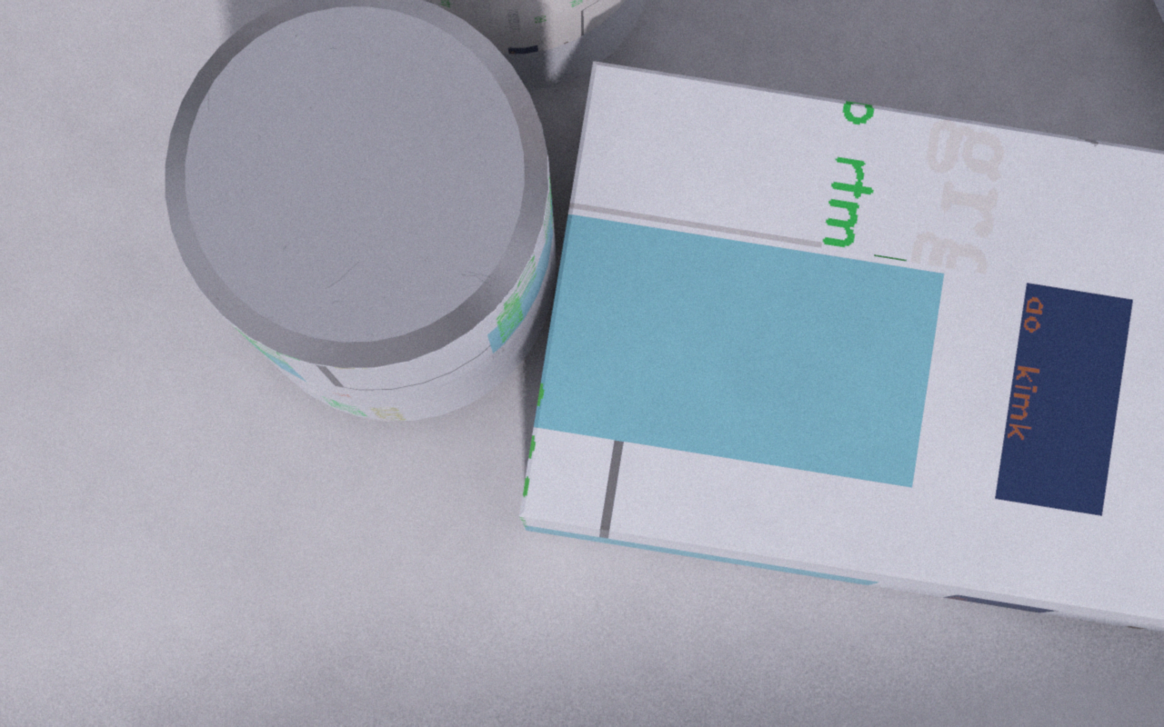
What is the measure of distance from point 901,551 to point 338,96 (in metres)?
0.139

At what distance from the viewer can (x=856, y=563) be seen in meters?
0.564

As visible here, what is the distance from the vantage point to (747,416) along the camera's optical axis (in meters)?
0.566

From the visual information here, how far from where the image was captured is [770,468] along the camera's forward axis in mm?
565

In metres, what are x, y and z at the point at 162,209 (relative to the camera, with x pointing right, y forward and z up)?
(-0.089, 0.635, 0.033)

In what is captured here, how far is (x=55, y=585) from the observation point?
0.627 m

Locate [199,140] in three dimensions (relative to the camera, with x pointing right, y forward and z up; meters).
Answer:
(-0.065, 0.513, 0.038)

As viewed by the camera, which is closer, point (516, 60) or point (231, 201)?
point (231, 201)

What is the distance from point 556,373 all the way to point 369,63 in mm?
82

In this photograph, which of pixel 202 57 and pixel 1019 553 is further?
pixel 202 57

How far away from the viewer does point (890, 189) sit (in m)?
0.571

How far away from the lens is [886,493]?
22.24 inches

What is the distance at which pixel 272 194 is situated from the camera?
0.512 m

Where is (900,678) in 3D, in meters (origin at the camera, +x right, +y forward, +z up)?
(0.066, 0.625, -0.065)

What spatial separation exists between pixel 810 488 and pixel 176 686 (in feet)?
0.483

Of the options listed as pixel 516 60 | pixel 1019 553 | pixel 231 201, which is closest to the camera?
pixel 231 201

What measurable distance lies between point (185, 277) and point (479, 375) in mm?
82

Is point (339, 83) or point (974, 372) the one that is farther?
point (974, 372)

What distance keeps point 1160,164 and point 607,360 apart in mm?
112

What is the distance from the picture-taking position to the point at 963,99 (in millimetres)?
637

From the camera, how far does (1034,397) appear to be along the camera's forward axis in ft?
1.859

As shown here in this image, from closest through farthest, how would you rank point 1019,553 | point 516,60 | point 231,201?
point 231,201 → point 1019,553 → point 516,60

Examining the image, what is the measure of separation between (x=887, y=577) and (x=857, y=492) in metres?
0.020
